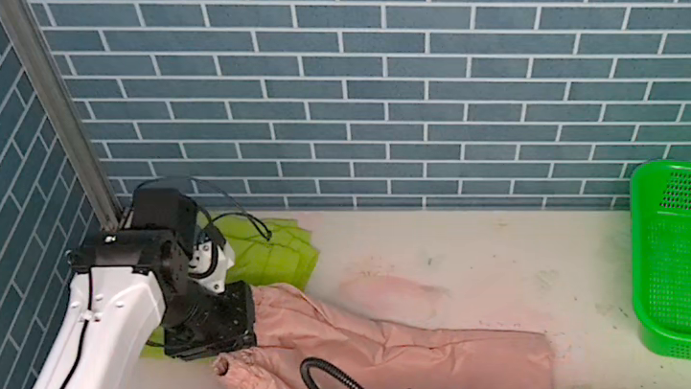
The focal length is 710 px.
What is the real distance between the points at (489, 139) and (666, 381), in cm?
47.5
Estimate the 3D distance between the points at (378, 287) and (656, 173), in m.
0.51
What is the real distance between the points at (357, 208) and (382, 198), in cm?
5.8
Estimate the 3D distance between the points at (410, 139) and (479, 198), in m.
0.19
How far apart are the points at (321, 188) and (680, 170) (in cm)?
62.3
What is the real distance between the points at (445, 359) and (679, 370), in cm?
34.5
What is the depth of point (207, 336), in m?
0.75
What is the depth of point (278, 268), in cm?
110.4
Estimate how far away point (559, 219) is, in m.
1.25
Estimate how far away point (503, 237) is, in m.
1.23
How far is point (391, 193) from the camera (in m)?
1.27
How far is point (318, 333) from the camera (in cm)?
91.0
